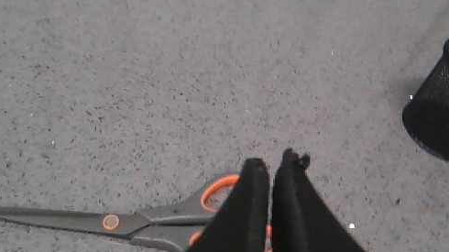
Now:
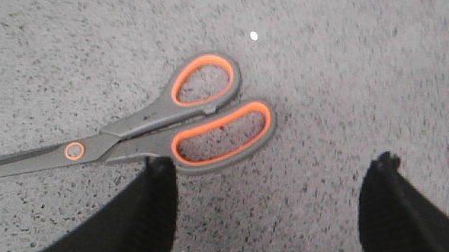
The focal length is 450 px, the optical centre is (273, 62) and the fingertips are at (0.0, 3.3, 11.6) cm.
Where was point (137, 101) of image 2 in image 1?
[170, 198]
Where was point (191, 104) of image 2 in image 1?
[214, 211]
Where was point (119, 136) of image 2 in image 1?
[149, 221]
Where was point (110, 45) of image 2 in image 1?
[162, 149]
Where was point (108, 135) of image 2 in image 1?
[141, 217]
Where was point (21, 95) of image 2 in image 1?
[82, 168]
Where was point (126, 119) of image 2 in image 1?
[159, 208]
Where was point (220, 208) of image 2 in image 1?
out of view
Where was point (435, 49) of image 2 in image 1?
[431, 225]
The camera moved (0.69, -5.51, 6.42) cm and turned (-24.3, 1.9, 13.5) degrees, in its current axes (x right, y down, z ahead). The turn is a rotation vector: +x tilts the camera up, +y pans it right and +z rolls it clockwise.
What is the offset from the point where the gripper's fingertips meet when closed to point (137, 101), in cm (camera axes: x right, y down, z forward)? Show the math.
In image 1: (170, 198)
Lens distortion: small
With the camera's turn undone = (170, 198) rotated by (24.3, -1.9, -13.5) degrees = (170, 26)
Parallax in y = 26 - 101 = -75 px
Pixels from centre = 26 - 62 = -36 px
Depth = (focal length × move down - pixels from centre × move ahead) / parallax = (450 × (-5.51) - (-36) × 6.42) / (-75) = (-2479.5 - (-231.12)) / (-75) = -2248.38 / (-75) = 30.0 cm
Right of the camera = (x - centre x) × depth / focal length = (137 - 273) × 30.0 / 450 = -9.1 cm
Down from the camera = (y - centre y) × depth / focal length = (101 - 62) × 30.0 / 450 = 2.6 cm
Offset = (right, down, depth) - fingertips = (-9.1, 2.6, 30.0) - (0.0, 3.3, 11.6) = (-9.1, -0.7, 18.4) cm
Between the fingers? no
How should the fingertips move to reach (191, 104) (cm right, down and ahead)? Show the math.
In image 1: (214, 211)
Lens distortion: small
With the camera's turn undone = (214, 211) rotated by (24.3, -1.9, -13.5) degrees = (215, 28)
Parallax in y = 28 - 104 = -76 px
Pixels from centre = 28 - 62 = -34 px
Depth = (focal length × move down - pixels from centre × move ahead) / parallax = (450 × (-5.51) - (-34) × 6.42) / (-76) = (-2479.5 - (-218.28)) / (-76) = -2261.22 / (-76) = 29.8 cm
Right of the camera = (x - centre x) × depth / focal length = (191 - 273) × 29.8 / 450 = -5.4 cm
Down from the camera = (y - centre y) × depth / focal length = (104 - 62) × 29.8 / 450 = 2.8 cm
Offset = (right, down, depth) - fingertips = (-5.4, 2.8, 29.8) - (0.0, 3.3, 11.6) = (-5.4, -0.5, 18.2) cm
Between the fingers? no
